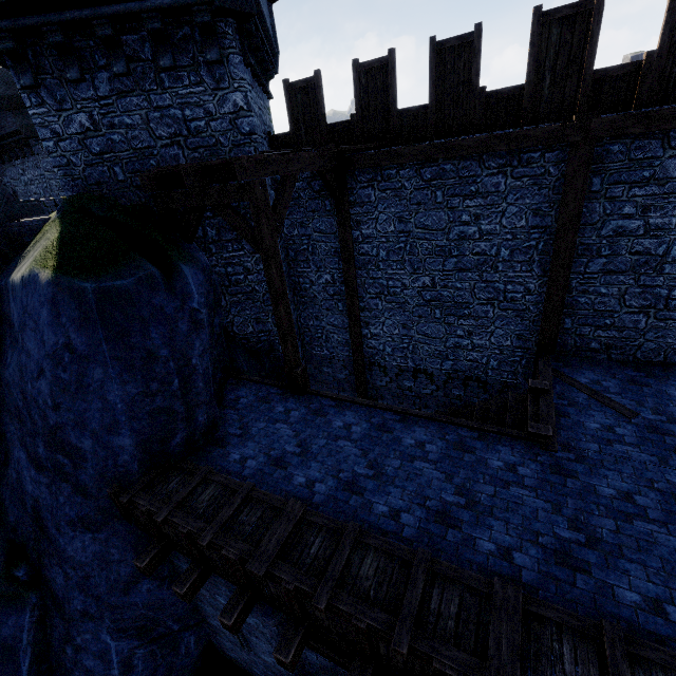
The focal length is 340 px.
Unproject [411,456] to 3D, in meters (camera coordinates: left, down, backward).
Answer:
(-1.31, 2.12, -6.04)

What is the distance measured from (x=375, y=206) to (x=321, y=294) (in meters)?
3.21

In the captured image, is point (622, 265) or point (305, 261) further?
point (305, 261)

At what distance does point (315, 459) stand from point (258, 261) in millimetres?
5637

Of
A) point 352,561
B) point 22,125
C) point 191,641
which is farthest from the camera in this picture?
point 22,125

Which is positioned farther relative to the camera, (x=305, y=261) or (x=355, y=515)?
(x=305, y=261)

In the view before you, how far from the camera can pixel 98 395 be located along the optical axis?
20.4 feet

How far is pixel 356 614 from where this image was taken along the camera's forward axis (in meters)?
3.99

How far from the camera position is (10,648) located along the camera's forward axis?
6871 mm

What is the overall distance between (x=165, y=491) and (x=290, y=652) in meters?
3.22

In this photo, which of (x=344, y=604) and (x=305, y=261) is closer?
(x=344, y=604)

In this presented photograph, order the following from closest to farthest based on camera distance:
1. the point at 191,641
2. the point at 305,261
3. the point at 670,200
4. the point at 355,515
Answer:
the point at 355,515
the point at 670,200
the point at 191,641
the point at 305,261

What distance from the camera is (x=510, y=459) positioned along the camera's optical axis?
572 cm

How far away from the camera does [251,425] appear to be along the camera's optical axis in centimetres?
734

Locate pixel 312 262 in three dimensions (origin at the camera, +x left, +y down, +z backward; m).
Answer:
(0.79, -2.32, -10.38)

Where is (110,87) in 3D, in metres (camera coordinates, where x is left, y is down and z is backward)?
(5.02, -5.53, -7.46)

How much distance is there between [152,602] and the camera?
6766mm

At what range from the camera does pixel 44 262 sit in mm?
6387

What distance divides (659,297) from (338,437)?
7.19 metres

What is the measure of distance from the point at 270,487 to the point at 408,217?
6861mm

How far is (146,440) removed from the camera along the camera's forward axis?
6.39 meters

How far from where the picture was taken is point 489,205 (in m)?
7.58

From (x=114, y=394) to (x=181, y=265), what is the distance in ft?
8.89
